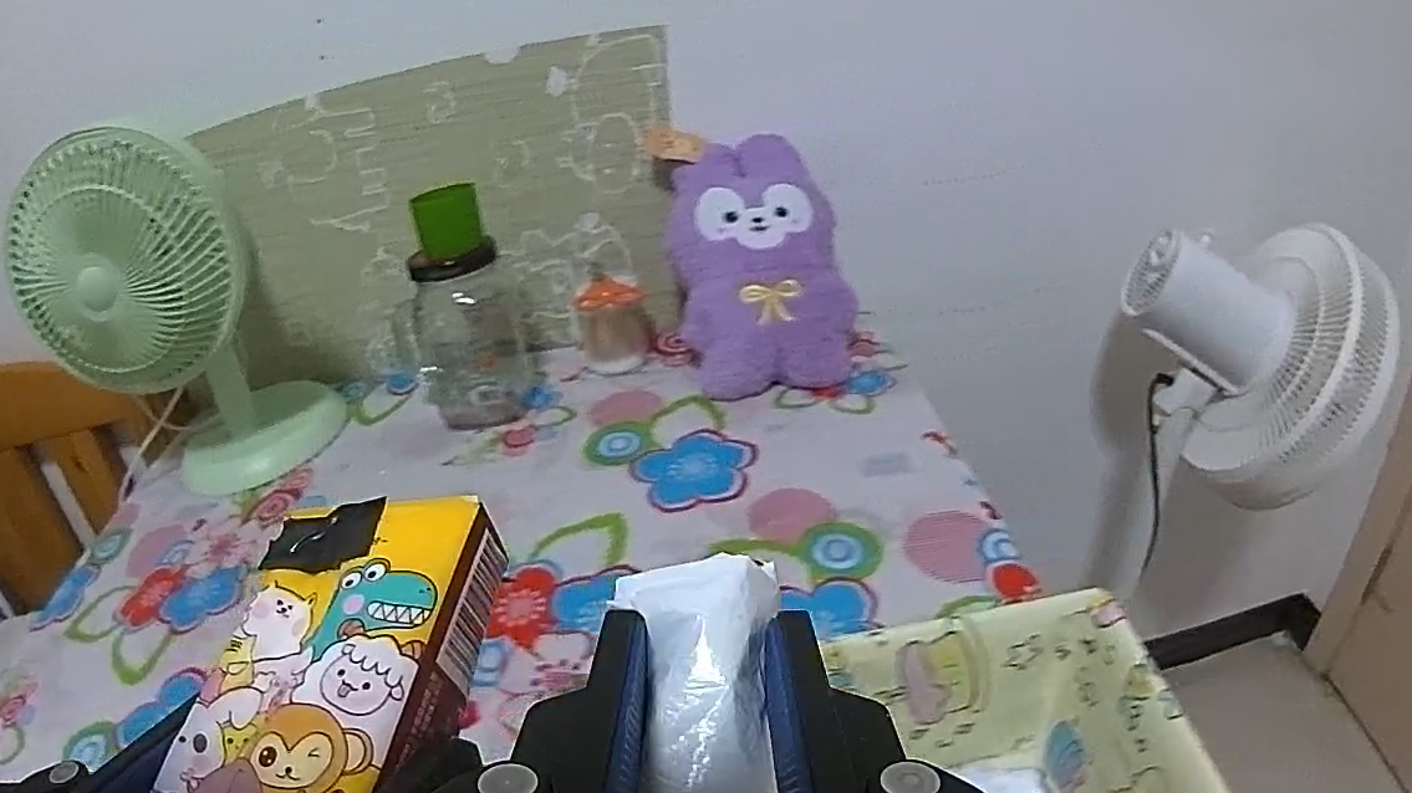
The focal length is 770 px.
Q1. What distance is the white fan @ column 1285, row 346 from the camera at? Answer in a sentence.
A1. The white fan @ column 1285, row 346 is at a depth of 53.5 centimetres.

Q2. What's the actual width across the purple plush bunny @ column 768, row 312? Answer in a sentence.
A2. The purple plush bunny @ column 768, row 312 is roughly 12.0 centimetres across.

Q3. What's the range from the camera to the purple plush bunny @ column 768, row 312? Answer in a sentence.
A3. The distance between the lens and the purple plush bunny @ column 768, row 312 is 56.2 centimetres.

